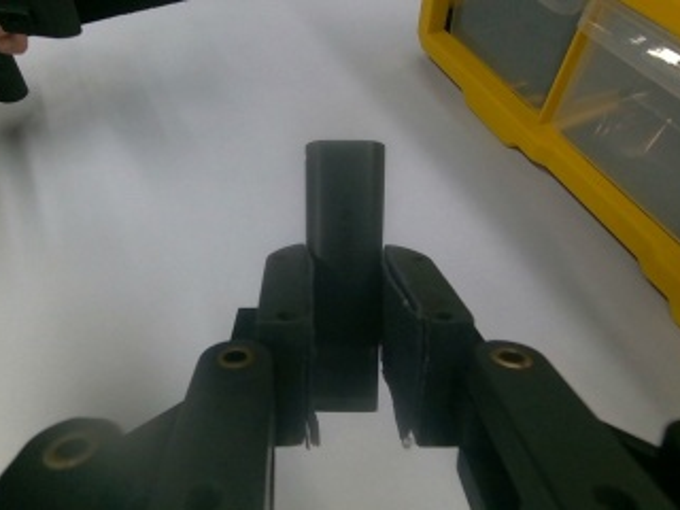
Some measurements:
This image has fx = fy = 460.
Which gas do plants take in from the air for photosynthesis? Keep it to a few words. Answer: Carbon dioxide.
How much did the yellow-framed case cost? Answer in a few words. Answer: Can't tell from the photo.
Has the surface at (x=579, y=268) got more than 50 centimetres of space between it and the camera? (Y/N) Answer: N.
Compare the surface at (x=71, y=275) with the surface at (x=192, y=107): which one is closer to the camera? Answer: The surface at (x=71, y=275).
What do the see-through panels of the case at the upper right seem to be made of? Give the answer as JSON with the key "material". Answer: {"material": "clear plastic"}
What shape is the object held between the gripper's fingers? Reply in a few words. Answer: A long rectangular block.
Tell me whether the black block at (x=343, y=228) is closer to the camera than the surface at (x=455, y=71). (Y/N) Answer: Y.
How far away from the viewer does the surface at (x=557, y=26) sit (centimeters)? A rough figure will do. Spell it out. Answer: Twenty-seven centimetres.
